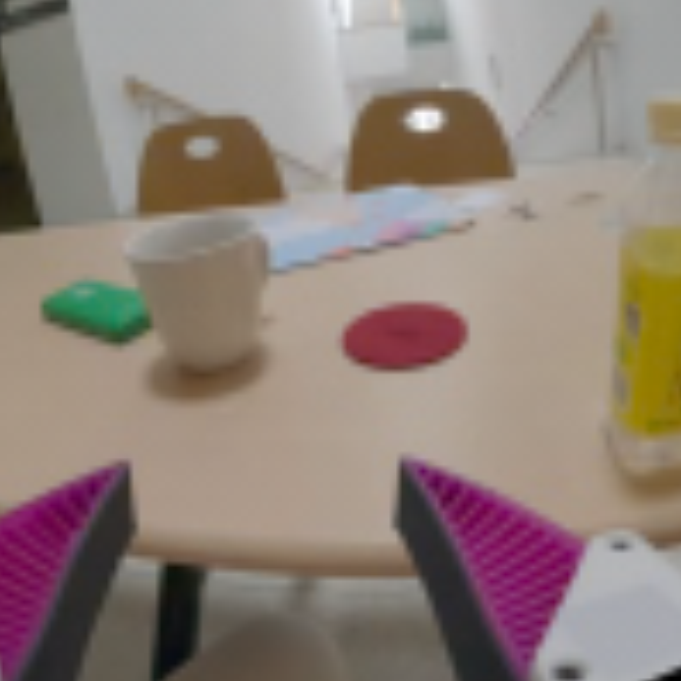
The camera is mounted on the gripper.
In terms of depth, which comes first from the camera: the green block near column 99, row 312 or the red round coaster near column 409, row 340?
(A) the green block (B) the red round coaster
B

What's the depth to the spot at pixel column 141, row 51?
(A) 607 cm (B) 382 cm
B

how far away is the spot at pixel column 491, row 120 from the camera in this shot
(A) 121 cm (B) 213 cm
A

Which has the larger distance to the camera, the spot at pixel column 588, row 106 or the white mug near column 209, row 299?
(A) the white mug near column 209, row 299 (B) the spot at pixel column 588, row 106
B

